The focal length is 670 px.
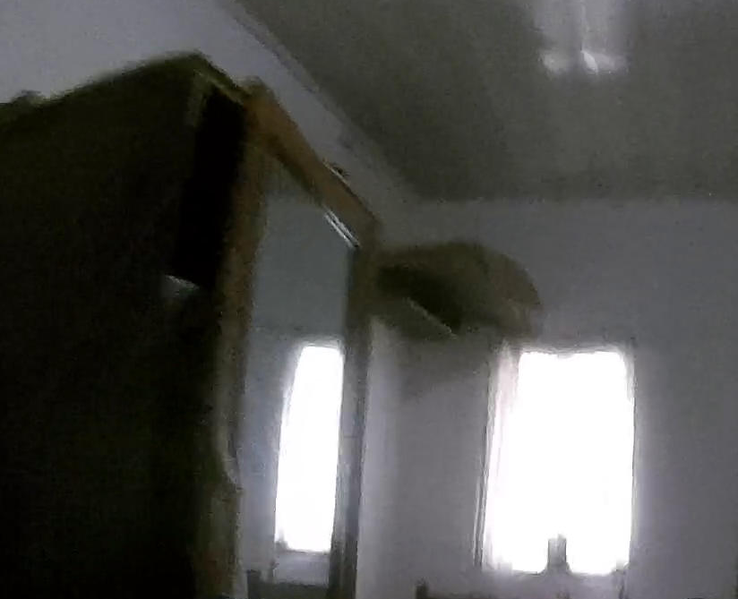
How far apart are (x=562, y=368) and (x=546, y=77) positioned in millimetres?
1108

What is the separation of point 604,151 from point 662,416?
1000 millimetres

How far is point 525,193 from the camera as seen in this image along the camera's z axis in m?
2.670

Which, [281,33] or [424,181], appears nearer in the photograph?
[281,33]

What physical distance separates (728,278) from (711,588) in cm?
118.1

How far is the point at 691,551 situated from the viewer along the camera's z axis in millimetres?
2098

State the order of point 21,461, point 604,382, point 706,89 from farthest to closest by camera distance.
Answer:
point 604,382, point 706,89, point 21,461

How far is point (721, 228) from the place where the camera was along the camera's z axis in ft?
7.777

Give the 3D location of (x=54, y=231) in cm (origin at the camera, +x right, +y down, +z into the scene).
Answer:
(-44.3, -11.4, 87.7)

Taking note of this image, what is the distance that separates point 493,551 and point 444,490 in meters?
0.305

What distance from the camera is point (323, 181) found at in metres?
1.154

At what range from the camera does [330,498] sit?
115.2cm

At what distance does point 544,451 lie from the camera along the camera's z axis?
242.2cm

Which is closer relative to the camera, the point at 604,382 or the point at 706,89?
the point at 706,89

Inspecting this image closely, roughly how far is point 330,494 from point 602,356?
5.233 feet

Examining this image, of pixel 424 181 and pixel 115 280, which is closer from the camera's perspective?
pixel 115 280

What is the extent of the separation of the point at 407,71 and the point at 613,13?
0.686 metres

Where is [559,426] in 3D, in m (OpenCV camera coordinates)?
(0.715, 0.470, 2.425)

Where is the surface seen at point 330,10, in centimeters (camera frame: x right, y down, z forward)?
(-13.6, -87.0, 188.0)

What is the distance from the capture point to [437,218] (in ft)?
9.401

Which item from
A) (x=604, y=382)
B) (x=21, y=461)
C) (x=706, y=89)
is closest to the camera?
(x=21, y=461)

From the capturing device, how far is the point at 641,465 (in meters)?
2.260

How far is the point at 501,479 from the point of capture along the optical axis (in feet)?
8.087
